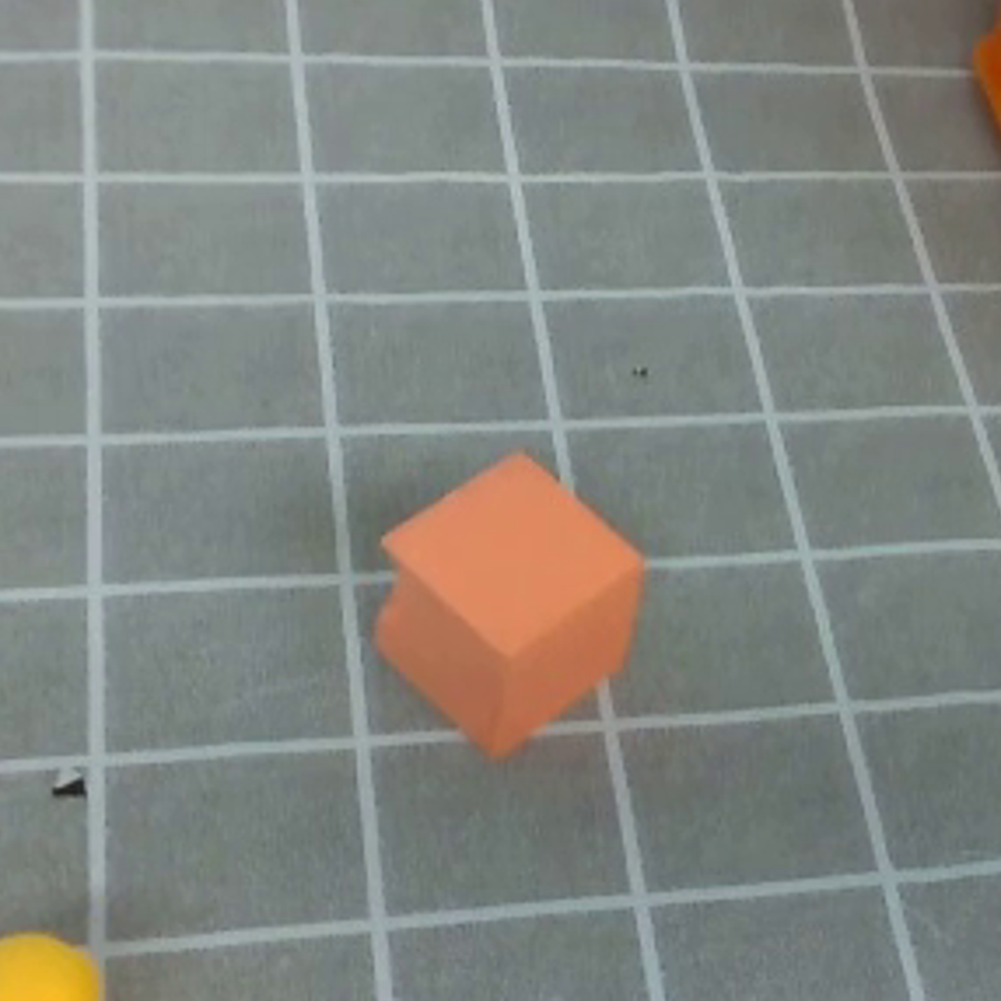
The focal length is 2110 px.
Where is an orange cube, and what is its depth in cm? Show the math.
Location: (505, 621)
Edge pixels: (418, 687), (593, 512)
Size in the image = √((593 - 418)² + (687 - 512)²) = 247 px
True size ≈ 4.9 cm
Depth = focal length · true size / size in the image = 2110 · 4.9 / 247 = 41.9 cm
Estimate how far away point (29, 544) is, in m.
0.424
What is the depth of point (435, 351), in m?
0.473
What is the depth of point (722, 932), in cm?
39.7
